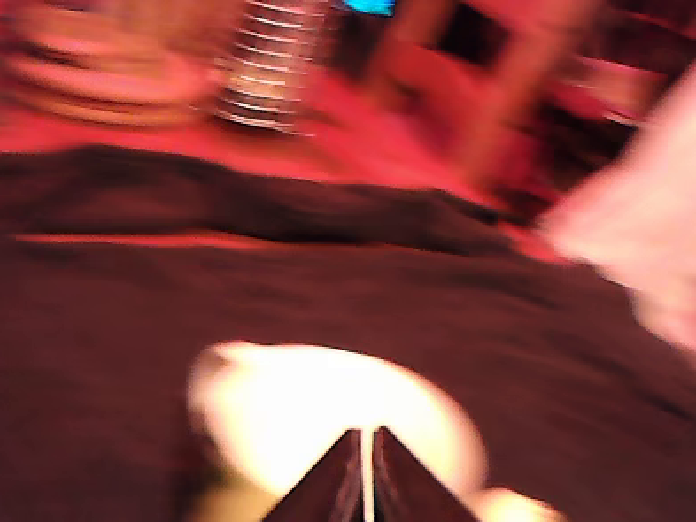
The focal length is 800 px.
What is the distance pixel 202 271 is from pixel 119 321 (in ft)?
0.235

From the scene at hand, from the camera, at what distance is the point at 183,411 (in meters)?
0.357

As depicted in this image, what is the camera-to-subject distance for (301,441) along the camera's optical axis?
11.25 inches

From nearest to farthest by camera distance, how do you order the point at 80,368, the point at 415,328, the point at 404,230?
the point at 80,368
the point at 415,328
the point at 404,230

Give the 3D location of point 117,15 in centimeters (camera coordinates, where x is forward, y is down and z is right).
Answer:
(75.7, -23.2, -21.7)

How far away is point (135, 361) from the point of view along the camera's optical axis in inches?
14.82

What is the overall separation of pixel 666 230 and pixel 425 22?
1.712 ft

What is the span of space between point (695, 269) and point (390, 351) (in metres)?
0.408

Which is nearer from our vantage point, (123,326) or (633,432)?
(123,326)

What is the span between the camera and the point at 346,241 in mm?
549

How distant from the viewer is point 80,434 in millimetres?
328

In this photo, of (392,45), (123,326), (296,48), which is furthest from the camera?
(392,45)

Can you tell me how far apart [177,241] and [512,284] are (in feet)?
0.747

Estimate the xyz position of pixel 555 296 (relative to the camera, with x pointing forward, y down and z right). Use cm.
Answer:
(55.1, 2.4, 14.2)

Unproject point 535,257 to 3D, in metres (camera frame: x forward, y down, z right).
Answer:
(0.589, -0.003, 0.138)

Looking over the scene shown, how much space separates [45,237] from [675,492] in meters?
0.360

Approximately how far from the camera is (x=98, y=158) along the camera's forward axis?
0.506 meters

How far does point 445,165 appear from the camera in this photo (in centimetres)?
76.2

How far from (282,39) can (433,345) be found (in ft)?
1.125

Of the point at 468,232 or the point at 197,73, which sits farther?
the point at 197,73

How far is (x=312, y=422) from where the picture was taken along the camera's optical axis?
29.0 cm

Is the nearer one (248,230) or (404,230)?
(248,230)

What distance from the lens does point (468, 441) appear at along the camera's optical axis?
38.9cm
